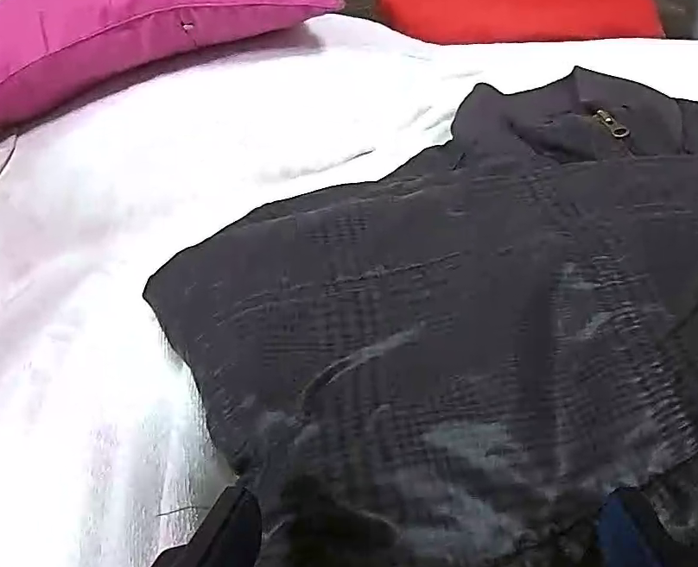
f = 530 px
Operator: How far from point [204, 319] is the dark quilted jacket located at [517, 314]?
Robot: 12.2 centimetres
Operator: Is point [102, 213] farther from the camera than point [580, 353]?
Robot: Yes
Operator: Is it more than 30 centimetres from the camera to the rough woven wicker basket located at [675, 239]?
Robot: Can't see any rough woven wicker basket
Operator: Could you tell me how far apart point [605, 156] and the brass-coloured metal zip located at [607, 122] really are?
Robot: 3.6 centimetres
Operator: What's the range from the camera to point [466, 307]?
Robot: 16.8 centimetres
